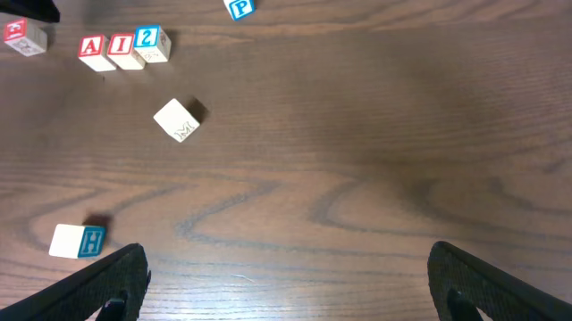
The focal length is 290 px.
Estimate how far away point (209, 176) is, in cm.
31.4
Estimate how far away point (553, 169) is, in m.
0.28
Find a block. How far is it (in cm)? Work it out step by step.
Location: (78, 239)
Endpoints: (76, 257), (78, 225)
Apparent size = √((78 - 76)² + (257 - 225)²) = 32 px
True size ≈ 3.1 cm
Depth = focal length · true size / apparent size = 290 · 3.1 / 32 = 28.1 cm
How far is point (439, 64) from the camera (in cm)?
32.0
